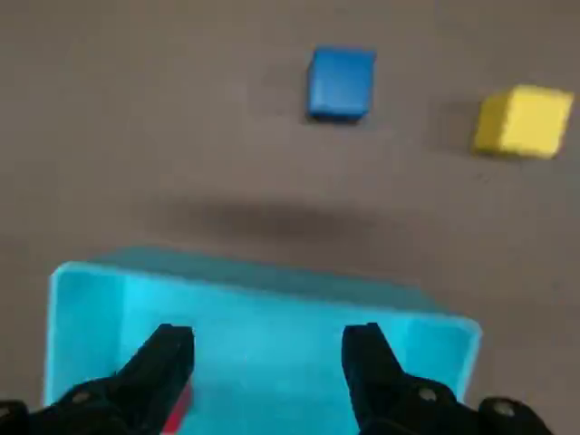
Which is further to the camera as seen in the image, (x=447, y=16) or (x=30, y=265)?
(x=30, y=265)

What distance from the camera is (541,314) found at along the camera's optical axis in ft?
1.20

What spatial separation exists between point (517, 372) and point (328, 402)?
0.680ft

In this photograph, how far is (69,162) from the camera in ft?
1.10

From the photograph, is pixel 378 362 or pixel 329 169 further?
pixel 329 169

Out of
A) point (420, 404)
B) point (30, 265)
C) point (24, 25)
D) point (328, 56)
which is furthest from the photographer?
point (30, 265)

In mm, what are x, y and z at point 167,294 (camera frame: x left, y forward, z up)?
(128, 356, -75)

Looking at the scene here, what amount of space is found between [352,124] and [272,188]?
98 mm

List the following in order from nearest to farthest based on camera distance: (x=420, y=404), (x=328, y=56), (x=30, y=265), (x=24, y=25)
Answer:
(x=420, y=404) → (x=328, y=56) → (x=24, y=25) → (x=30, y=265)

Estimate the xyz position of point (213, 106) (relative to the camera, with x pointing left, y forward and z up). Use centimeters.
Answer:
(7.4, 32.8, 10.8)

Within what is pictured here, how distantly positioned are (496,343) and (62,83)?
1.657 ft

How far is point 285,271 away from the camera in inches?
13.37

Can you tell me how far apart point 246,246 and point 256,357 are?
4.73 inches

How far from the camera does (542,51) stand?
0.33 metres

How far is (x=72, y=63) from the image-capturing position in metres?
0.32

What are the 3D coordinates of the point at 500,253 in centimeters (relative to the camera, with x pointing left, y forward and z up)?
(-21.2, 35.6, -3.3)

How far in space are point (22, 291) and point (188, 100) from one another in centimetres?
25.9

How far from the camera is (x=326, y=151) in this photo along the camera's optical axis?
13.26 inches

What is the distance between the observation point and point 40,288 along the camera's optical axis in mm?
354

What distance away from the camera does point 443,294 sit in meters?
0.36

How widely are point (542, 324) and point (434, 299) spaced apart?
0.12 m

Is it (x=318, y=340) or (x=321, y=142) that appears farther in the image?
(x=318, y=340)

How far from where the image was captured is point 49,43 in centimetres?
31.7
